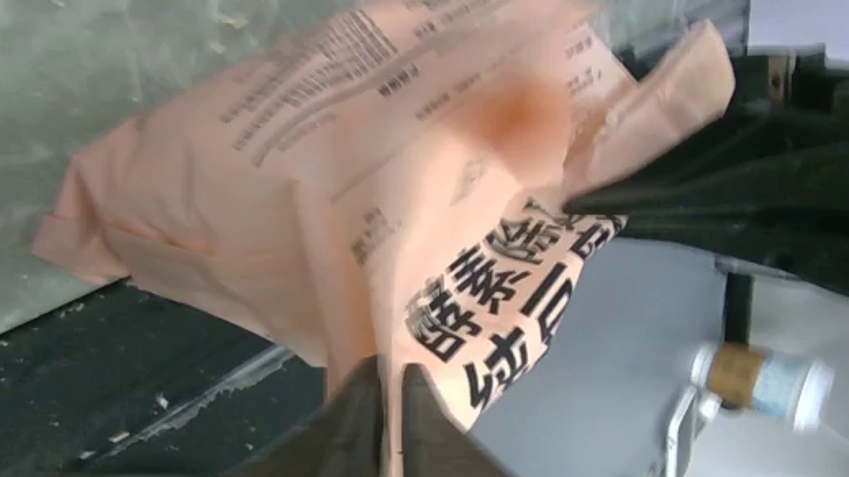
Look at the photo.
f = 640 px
left/right shift for the crinkled tan printed plastic bag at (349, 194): Left 1.3 cm.
